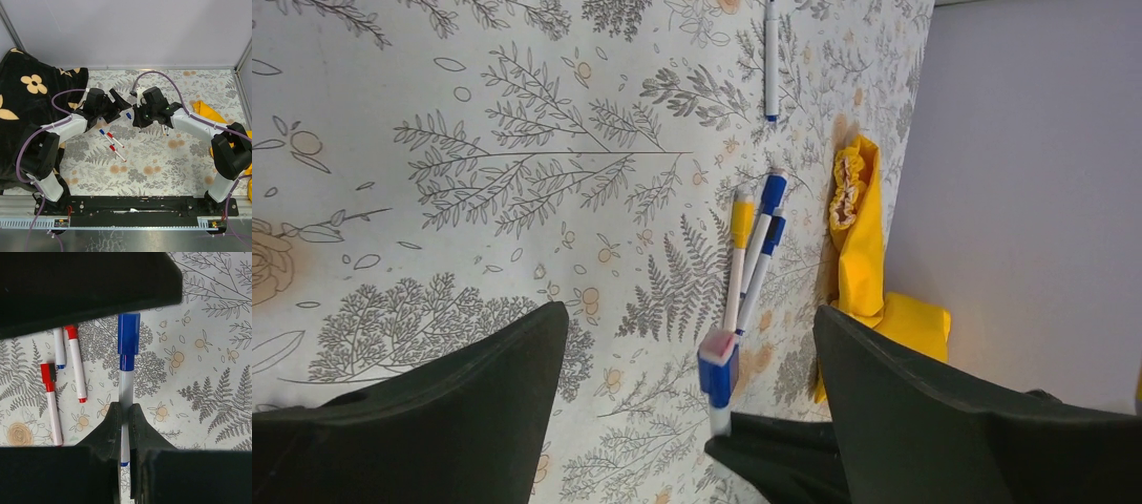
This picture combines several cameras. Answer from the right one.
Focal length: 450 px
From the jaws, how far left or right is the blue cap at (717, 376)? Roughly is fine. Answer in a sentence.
The sideways correction needed to align the end effector with the blue cap at (717, 376) is 0.01 metres to the right.
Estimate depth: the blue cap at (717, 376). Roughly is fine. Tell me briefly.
The depth of the blue cap at (717, 376) is 0.16 metres.
